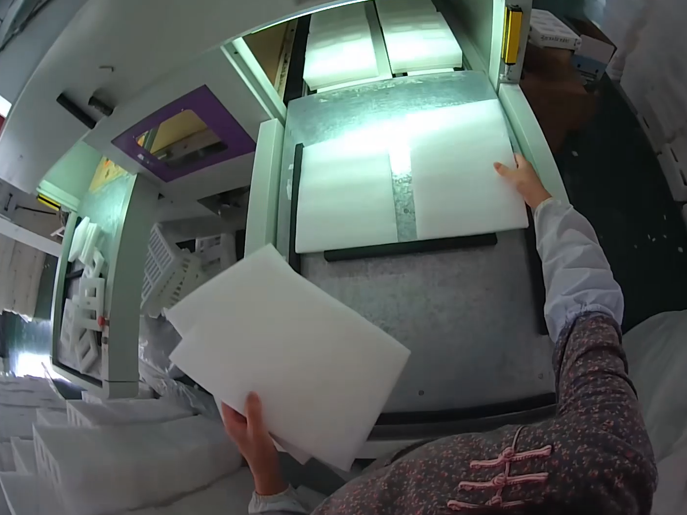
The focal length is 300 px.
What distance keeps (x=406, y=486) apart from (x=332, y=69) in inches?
42.73

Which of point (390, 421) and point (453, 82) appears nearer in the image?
point (390, 421)

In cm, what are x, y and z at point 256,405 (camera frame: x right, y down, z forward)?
(-11.6, 19.4, 34.9)

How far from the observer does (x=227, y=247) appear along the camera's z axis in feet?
5.720

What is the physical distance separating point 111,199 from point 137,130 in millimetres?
494

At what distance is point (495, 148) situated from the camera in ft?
1.754

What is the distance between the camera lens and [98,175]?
4.130ft

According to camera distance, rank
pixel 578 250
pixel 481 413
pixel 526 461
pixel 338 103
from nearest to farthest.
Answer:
pixel 526 461
pixel 578 250
pixel 481 413
pixel 338 103

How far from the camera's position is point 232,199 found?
142.5 cm

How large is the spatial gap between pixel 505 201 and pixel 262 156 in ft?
2.088

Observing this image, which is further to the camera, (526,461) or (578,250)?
(578,250)

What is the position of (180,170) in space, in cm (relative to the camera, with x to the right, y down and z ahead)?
(-66.4, -35.5, 105.6)

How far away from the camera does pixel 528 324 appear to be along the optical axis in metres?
0.530

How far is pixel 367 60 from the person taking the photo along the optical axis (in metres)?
0.855

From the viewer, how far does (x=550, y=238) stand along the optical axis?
363 millimetres

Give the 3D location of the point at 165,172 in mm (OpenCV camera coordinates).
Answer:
(-725, -345, 1037)

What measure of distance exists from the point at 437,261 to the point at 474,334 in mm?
173

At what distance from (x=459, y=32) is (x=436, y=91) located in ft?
1.895

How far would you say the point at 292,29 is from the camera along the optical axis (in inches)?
40.81

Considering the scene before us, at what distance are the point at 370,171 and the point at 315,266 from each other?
266 mm

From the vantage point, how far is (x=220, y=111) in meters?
0.767

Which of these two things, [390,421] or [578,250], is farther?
[390,421]

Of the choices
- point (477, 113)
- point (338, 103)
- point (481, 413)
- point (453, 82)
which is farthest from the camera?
point (338, 103)
